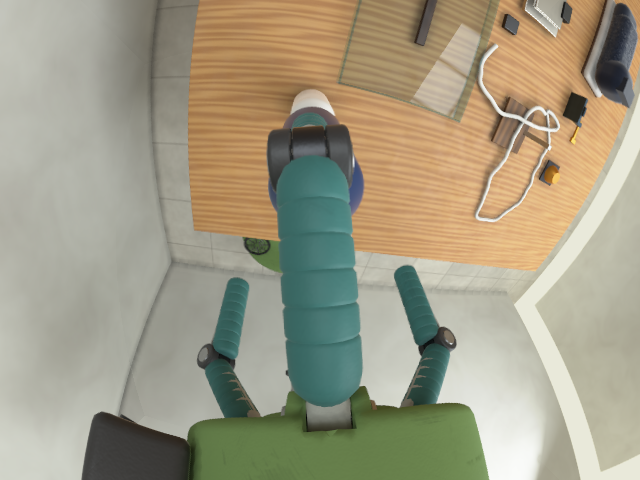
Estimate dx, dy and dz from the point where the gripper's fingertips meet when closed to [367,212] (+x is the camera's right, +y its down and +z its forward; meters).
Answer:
(0.115, -0.066, 0.482)

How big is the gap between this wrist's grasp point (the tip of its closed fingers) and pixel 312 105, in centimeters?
27.2

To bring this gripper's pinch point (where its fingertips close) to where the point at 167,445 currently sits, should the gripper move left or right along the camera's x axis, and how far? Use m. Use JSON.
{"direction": "left", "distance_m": 0.028}

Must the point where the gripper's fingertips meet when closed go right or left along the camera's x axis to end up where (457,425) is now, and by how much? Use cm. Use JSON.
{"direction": "right", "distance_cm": 2.8}

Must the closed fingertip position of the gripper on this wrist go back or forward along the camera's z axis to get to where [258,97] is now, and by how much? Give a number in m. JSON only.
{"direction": "forward", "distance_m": 0.295}

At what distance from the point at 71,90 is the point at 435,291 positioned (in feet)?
8.175

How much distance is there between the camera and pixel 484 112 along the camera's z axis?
1.470 ft

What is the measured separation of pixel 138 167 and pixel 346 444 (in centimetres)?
138.7

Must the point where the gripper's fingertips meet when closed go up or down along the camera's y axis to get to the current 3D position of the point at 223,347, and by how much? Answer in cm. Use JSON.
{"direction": "down", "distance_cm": 5.2}

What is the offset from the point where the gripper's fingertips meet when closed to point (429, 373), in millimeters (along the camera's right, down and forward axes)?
(46, 55, -41)

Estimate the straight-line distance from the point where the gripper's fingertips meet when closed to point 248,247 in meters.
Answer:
1.221

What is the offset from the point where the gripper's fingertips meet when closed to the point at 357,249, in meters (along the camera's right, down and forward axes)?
(0.101, 0.025, 0.558)

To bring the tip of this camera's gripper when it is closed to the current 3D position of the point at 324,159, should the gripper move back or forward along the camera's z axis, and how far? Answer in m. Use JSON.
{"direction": "back", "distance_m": 0.088}

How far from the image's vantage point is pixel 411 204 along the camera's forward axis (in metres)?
0.604

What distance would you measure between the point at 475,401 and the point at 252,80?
1.957 metres

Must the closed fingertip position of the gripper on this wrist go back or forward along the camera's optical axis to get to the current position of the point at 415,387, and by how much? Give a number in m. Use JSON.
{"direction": "back", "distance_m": 0.046}

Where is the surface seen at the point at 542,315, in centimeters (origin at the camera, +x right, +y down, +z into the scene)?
(283.3, 96.1, 235.2)

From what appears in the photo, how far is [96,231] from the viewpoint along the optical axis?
75.9cm

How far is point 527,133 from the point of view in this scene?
410 mm

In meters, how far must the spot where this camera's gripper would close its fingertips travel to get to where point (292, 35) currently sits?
0.425
